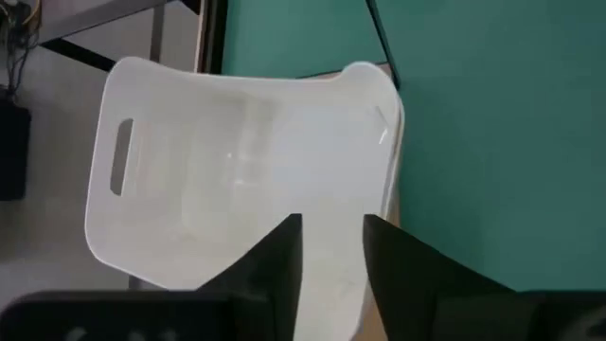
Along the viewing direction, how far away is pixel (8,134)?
180 centimeters
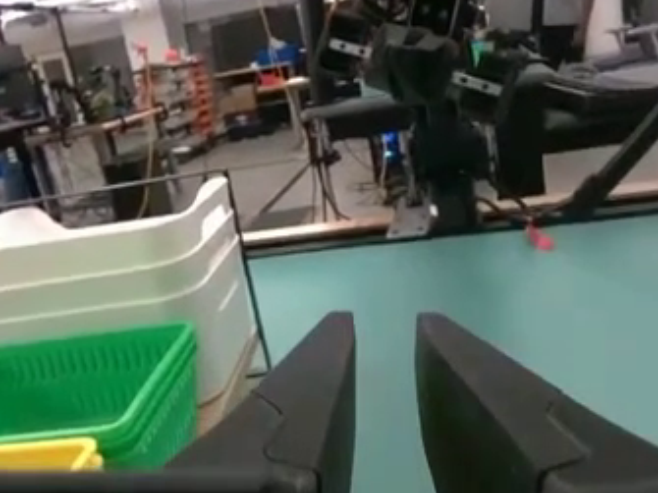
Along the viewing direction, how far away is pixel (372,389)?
44 centimeters
